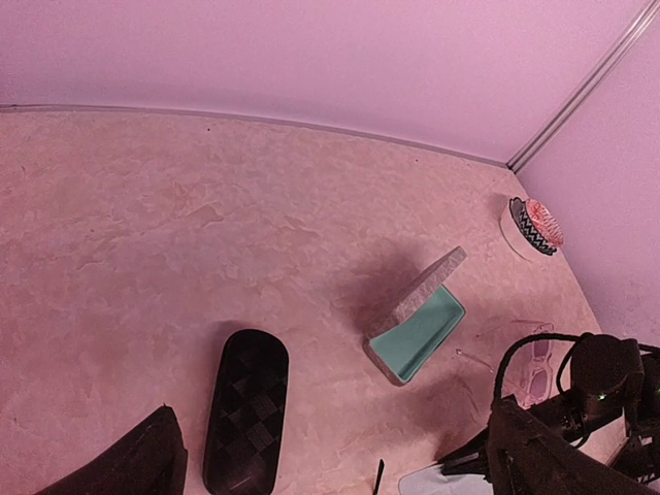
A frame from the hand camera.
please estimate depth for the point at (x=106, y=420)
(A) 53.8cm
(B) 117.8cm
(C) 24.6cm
(C) 24.6cm

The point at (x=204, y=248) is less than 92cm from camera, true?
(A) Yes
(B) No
(A) Yes

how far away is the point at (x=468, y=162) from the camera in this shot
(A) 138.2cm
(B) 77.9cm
(B) 77.9cm

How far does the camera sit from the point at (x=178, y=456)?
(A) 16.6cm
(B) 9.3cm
(B) 9.3cm

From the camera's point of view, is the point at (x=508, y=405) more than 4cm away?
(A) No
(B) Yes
(B) Yes

